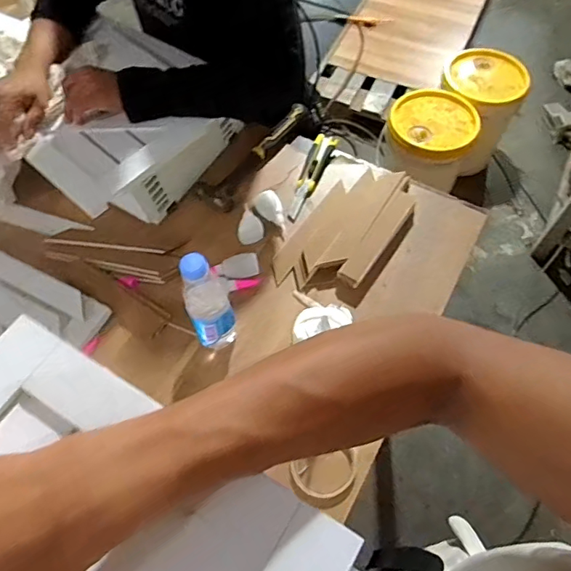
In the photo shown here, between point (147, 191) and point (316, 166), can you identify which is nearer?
point (147, 191)

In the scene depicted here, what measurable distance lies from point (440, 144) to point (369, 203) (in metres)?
1.010

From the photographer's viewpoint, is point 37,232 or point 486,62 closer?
point 37,232

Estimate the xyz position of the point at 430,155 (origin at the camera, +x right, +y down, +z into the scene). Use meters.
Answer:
(0.511, -0.457, 1.741)

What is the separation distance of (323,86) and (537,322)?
1421mm

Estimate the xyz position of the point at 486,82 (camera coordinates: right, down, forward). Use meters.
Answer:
(0.831, -0.840, 2.043)

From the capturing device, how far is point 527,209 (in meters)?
2.185

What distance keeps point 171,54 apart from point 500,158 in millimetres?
1900

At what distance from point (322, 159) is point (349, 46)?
71.26 inches

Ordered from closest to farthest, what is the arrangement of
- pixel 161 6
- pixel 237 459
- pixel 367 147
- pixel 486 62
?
pixel 237 459, pixel 161 6, pixel 486 62, pixel 367 147

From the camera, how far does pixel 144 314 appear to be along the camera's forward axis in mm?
785

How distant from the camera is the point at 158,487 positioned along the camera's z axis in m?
0.242

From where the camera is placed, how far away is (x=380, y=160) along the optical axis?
2.093 metres

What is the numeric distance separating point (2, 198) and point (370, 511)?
1.202 m

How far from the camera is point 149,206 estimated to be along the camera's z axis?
84.0 centimetres

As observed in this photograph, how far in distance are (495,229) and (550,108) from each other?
31.69 inches

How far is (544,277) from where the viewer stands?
191.2 cm

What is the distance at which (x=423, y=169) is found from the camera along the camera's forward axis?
1852 millimetres

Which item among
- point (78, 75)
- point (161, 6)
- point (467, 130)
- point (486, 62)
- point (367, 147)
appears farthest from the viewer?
point (367, 147)

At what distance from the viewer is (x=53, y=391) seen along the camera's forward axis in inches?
12.83

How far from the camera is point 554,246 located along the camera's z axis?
78.30 inches

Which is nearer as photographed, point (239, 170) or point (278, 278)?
point (278, 278)

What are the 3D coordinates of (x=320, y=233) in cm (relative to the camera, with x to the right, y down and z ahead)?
(6.0, -8.8, 83.9)
